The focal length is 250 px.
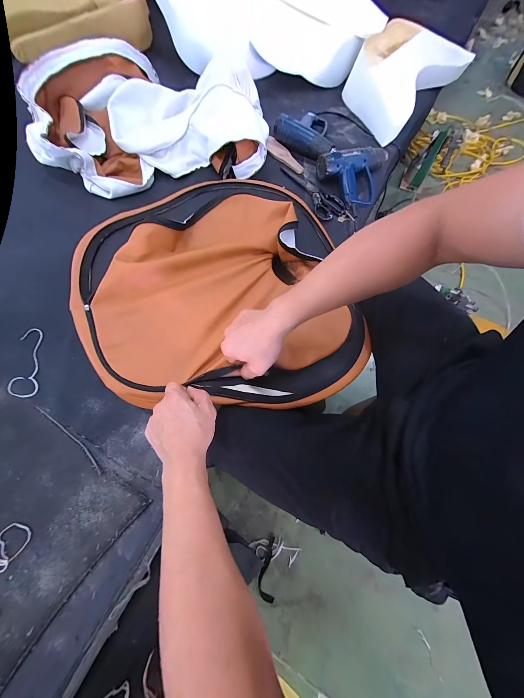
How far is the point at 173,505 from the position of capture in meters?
0.273

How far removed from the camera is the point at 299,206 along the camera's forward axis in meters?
0.648

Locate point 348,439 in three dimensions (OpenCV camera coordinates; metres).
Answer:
(0.139, 0.146, 0.397)

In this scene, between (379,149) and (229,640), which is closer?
(229,640)

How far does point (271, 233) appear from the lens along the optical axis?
551mm

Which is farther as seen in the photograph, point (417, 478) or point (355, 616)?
point (355, 616)

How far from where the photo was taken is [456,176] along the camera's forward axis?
1287mm

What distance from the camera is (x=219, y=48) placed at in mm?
1046

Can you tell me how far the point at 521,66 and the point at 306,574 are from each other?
270.9 centimetres

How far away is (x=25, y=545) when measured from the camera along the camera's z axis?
48.3 centimetres

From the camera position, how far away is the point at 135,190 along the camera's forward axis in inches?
31.91

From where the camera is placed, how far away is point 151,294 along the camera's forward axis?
0.463 metres

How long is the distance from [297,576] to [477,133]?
7.410 feet

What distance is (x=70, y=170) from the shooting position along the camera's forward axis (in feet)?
2.768

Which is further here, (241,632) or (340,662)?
(340,662)

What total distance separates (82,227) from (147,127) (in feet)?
1.411

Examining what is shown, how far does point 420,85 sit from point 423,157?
0.284m

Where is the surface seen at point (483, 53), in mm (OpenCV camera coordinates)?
(1435, -1922, 1599)

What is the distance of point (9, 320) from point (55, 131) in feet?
2.691

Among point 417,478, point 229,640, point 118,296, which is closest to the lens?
point 229,640

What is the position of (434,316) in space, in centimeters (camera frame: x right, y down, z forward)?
(31.9, -6.1, 45.6)

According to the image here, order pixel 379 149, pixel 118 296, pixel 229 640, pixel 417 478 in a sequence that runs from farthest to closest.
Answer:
pixel 379 149 → pixel 118 296 → pixel 417 478 → pixel 229 640

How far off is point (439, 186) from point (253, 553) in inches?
72.16
